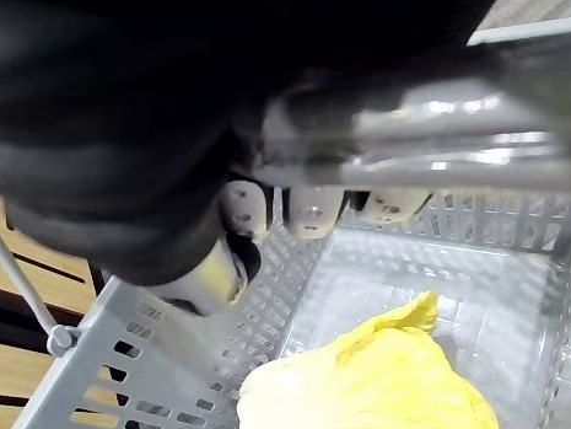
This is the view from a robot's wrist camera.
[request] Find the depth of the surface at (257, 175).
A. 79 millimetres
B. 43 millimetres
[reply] A. 79 millimetres
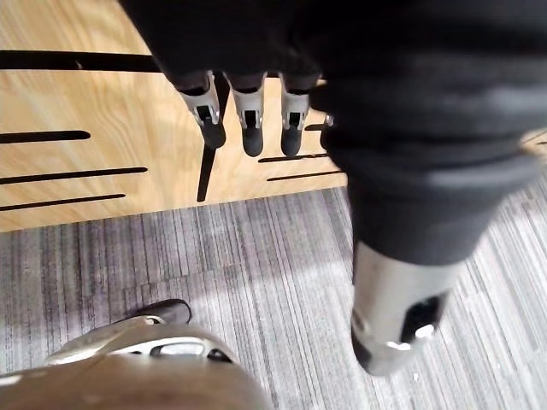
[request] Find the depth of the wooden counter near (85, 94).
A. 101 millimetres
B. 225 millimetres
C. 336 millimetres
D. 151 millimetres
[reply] B. 225 millimetres
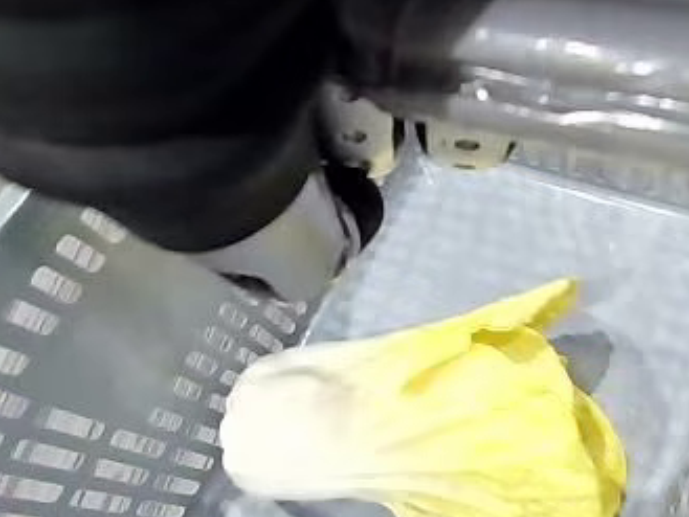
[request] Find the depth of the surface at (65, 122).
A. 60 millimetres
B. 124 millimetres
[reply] A. 60 millimetres
